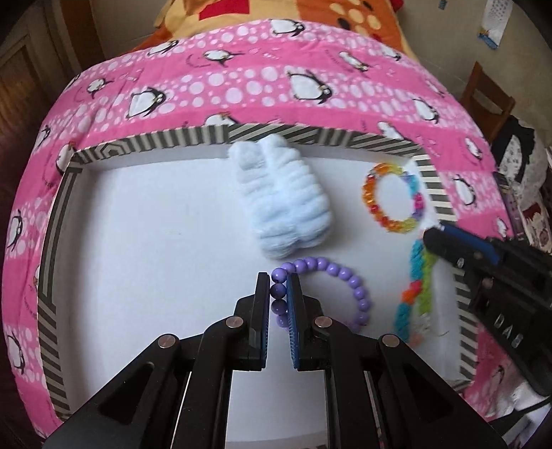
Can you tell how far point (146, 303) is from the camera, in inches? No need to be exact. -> about 5 in
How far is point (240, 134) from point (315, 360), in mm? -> about 150 mm
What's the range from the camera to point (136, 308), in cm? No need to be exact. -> about 12 cm
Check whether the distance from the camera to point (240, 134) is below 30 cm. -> yes
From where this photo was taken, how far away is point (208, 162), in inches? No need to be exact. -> about 7 in
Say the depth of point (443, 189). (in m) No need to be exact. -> about 0.15 m
